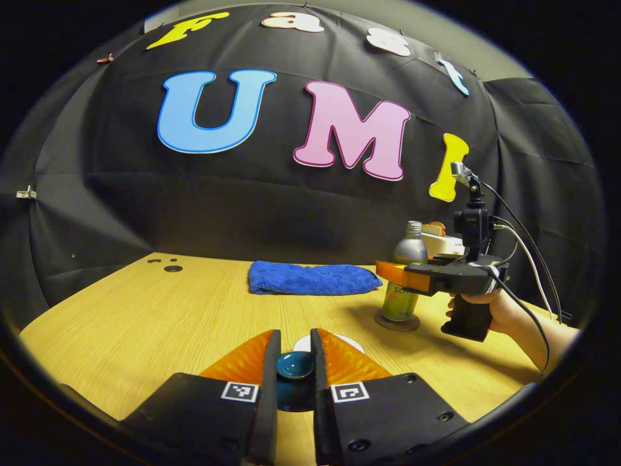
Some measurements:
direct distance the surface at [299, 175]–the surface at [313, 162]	5.9 cm
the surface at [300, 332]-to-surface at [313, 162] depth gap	25.7 cm
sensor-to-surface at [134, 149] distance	37.6 cm
